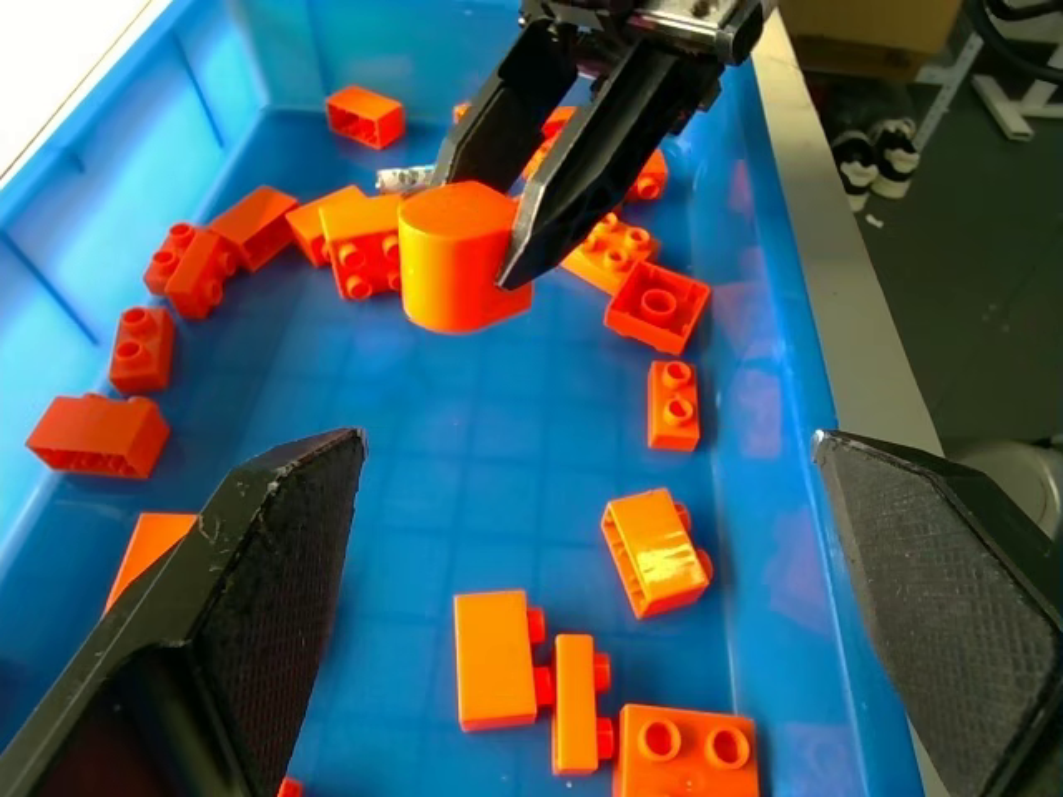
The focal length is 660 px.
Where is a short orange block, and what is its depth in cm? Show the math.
Pixel: (691, 754)
Edge pixels: (620, 750), (754, 750)
Apparent size = 754 - 620 = 134 px
Physical size ≈ 3.0 cm
Depth = focal length * physical size / apparent size = 660 * 3.0 / 134 = 14.8 cm
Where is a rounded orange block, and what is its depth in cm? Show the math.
Pixel: (455, 224)
Edge pixels: (445, 186), (474, 330)
Apparent size = sqrt((474 - 445)^2 + (330 - 186)^2) = 147 px
Physical size ≈ 4.1 cm
Depth = focal length * physical size / apparent size = 660 * 4.1 / 147 = 18.4 cm
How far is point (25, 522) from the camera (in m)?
0.181
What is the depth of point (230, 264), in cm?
23.8
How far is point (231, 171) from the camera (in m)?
0.279
